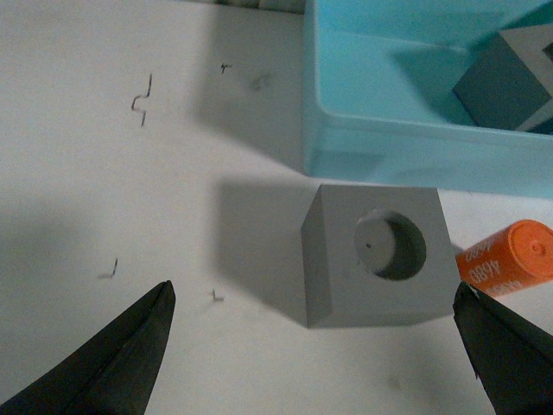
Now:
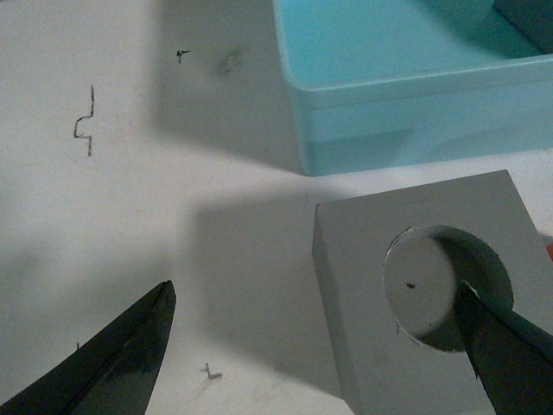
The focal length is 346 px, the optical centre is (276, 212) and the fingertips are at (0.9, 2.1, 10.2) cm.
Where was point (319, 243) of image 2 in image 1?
[315, 209]
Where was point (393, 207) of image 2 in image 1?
[366, 195]
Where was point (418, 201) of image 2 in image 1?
[382, 195]
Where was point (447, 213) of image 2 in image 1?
[397, 205]
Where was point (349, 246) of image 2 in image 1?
[337, 212]
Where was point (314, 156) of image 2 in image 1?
[317, 160]
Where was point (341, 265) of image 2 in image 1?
[330, 221]
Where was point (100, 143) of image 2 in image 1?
[152, 119]
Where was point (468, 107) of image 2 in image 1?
[423, 148]
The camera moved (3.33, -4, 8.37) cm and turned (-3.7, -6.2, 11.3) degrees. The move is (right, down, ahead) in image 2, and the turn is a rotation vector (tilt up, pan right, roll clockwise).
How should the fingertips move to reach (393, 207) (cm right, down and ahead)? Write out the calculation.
In image 1: (366, 195)
Lens distortion: small
Corrected for the turn = (366, 195) rotated by (3.7, 6.2, -11.3) degrees = (400, 150)
Disparity in y = 150 - 207 = -57 px
Pixels from centre = 150 - 212 = -62 px
Depth = (focal length × move down - pixels from centre × move ahead) / disparity = (346 × (-4) - (-62) × 8.37) / (-57) = (-1384 - (-518.94)) / (-57) = -865.06 / (-57) = 15.2 cm
Right of the camera = (x - centre x) × depth / focal length = (393 - 276) × 15.2 / 346 = 5.1 cm
Down from the camera = (y - centre y) × depth / focal length = (207 - 212) × 15.2 / 346 = -0.2 cm
From the fingertips = (right, down, depth) - fingertips = (5.1, -0.2, 15.2) - (0.9, 2.1, 10.2) = (4.2, -2.3, 5.0) cm
If I closed now, would that point be between the fingertips? no
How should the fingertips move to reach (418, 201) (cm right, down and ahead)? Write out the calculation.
In image 1: (382, 195)
Lens distortion: small
Corrected for the turn = (382, 195) rotated by (3.7, 6.2, -11.3) degrees = (417, 146)
Disparity in y = 146 - 201 = -55 px
Pixels from centre = 146 - 212 = -66 px
Depth = (focal length × move down - pixels from centre × move ahead) / disparity = (346 × (-4) - (-66) × 8.37) / (-55) = (-1384 - (-552.42)) / (-55) = -831.58 / (-55) = 15.1 cm
Right of the camera = (x - centre x) × depth / focal length = (418 - 276) × 15.1 / 346 = 6.2 cm
Down from the camera = (y - centre y) × depth / focal length = (201 - 212) × 15.1 / 346 = -0.5 cm
From the fingertips = (right, down, depth) - fingertips = (6.2, -0.5, 15.1) - (0.9, 2.1, 10.2) = (5.3, -2.6, 4.9) cm
If I closed now, would that point be between the fingertips? no
